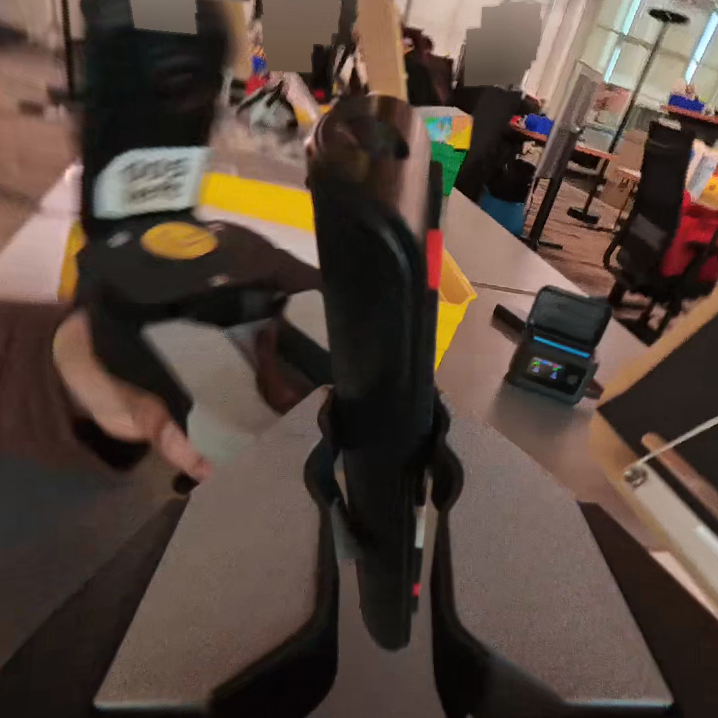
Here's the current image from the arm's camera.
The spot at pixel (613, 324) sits 788 millimetres from the camera.
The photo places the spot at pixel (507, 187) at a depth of 4414 millimetres.
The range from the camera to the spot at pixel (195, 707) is 58 millimetres.
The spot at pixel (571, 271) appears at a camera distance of 4178 millimetres.
